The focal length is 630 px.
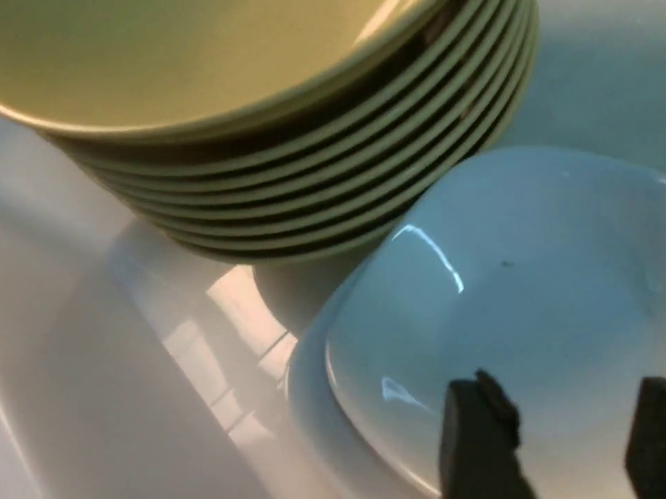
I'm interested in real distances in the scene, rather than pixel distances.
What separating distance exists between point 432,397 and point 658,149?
0.570 ft

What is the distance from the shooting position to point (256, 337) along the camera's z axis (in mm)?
335

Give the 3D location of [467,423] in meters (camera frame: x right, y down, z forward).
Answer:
(0.020, 0.026, 0.095)

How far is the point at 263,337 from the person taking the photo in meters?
0.333

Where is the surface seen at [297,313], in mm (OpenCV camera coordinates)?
(-19, 34, 332)

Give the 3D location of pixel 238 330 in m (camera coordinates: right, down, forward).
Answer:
(-0.051, 0.044, 0.343)

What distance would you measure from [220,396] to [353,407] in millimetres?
110

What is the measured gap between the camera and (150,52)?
1.044 feet

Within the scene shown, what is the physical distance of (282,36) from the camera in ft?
1.035

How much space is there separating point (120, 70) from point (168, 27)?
3.6 cm

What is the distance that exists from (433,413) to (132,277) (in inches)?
8.89

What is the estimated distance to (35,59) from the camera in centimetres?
29.0

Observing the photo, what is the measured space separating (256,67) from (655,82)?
0.203m

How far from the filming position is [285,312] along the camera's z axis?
335 mm

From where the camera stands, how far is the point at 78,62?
0.995 feet

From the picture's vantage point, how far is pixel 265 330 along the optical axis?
0.335 metres

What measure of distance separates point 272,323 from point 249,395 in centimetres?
4.0

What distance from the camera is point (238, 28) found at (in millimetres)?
324
